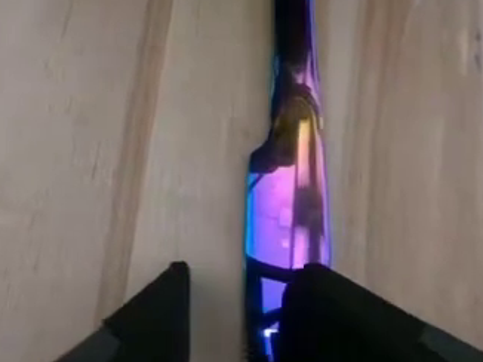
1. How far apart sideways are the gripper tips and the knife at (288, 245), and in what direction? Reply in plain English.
To be in line with the knife at (288, 245), the fingertips should slide 10 millimetres to the right.
